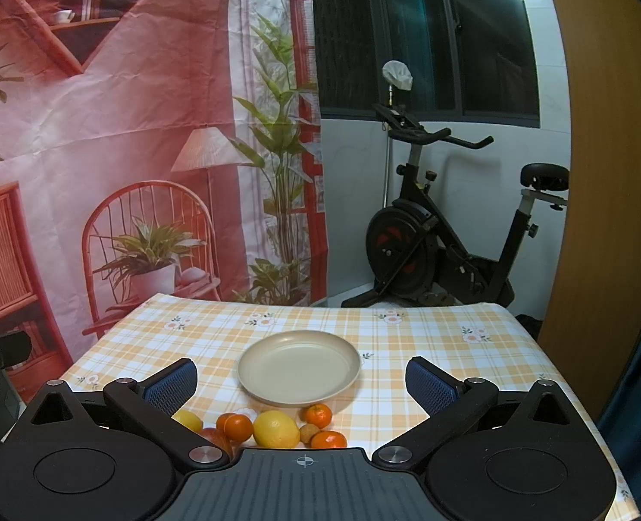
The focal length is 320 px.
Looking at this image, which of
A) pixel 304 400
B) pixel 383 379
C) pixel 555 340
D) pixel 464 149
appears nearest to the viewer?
pixel 304 400

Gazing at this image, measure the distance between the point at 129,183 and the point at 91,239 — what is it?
0.580 feet

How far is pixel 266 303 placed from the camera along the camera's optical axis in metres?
1.167

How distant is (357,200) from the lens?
1.788 metres

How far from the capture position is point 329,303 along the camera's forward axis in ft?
5.780

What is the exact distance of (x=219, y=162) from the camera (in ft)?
2.988

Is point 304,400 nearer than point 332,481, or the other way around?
point 332,481

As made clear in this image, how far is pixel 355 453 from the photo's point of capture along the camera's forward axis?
5.6cm

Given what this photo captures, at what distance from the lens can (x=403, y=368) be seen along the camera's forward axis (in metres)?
0.501

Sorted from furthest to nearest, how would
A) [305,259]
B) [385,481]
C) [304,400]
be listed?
[305,259]
[304,400]
[385,481]

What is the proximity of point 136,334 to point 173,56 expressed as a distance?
751 mm

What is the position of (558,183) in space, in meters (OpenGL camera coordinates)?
(0.823, 0.279, -0.863)

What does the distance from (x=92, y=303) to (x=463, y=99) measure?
1.876 meters

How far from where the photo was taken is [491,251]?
1426mm

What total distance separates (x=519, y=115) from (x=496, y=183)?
1.253 feet

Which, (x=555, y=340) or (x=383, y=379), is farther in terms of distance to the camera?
(x=555, y=340)

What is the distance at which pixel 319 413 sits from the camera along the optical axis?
384 millimetres

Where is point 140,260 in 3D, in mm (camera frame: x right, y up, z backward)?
(-494, 6, -791)

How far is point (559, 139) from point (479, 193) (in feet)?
1.667

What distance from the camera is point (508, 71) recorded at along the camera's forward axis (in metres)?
1.191

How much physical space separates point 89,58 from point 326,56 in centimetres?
141.3

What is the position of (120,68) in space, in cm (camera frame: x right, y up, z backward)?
(-50.6, 51.7, -60.8)

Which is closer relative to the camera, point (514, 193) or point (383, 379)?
point (383, 379)
